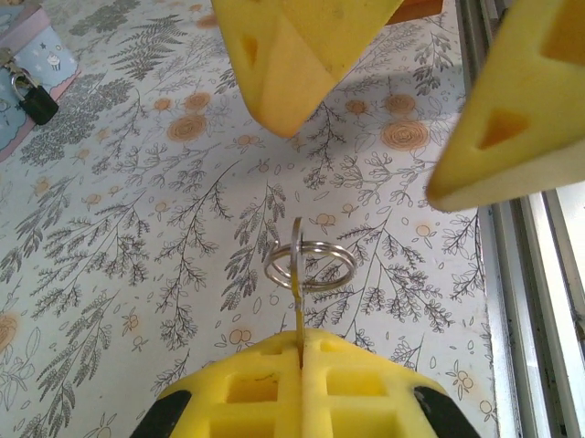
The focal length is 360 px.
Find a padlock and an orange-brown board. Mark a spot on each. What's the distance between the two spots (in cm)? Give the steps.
Padlock: pixel (37, 102), depth ≈ 37.4 cm
Orange-brown board: pixel (400, 15), depth ≈ 39.7 cm
Offset in the image plane ≈ 40.6 cm
Depth offset = 39.7 − 37.4 = 2.3 cm
Straight-line distance = √(offset in the image plane² + depth offset²) = √(40.6² + 2.3²) = 40.7 cm
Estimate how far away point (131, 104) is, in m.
0.382
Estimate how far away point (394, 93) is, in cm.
33.0
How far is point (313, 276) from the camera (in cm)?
23.4
